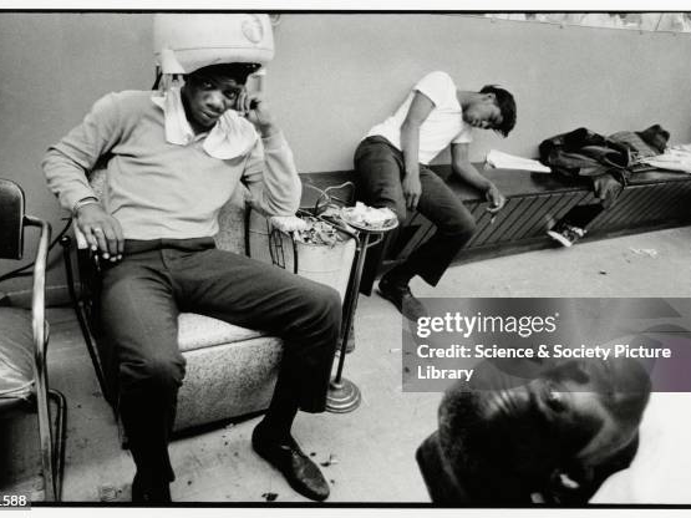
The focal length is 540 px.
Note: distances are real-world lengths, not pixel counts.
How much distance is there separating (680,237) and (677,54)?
1.29 m

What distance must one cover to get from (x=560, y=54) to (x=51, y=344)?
3.23m

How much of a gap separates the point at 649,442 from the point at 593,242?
92.5 inches

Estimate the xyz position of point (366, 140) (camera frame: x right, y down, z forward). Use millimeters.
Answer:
(106, -598, 2728)

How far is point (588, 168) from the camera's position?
3.28 meters

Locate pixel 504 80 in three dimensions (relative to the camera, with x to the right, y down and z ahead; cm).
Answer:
(95, -107, 326)

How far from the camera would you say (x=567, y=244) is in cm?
361

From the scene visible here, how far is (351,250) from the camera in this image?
2.12 metres

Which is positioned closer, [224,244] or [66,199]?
[66,199]

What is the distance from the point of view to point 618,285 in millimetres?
3224

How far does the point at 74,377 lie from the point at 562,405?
5.73ft

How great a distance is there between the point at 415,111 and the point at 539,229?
136 centimetres

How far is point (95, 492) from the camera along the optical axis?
5.18 feet

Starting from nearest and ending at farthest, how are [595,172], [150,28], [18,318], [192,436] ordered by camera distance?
1. [18,318]
2. [192,436]
3. [150,28]
4. [595,172]

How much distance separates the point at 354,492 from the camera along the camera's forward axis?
5.51ft

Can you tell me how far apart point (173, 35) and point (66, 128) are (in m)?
0.93

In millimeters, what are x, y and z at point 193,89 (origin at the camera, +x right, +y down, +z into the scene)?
(-455, -509, 1612)

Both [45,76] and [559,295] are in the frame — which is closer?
[45,76]

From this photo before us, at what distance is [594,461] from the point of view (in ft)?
5.55

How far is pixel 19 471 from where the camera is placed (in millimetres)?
1614

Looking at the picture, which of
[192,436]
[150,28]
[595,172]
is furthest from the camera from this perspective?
[595,172]

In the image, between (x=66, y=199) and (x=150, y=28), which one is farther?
(x=150, y=28)

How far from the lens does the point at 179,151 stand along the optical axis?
1683mm
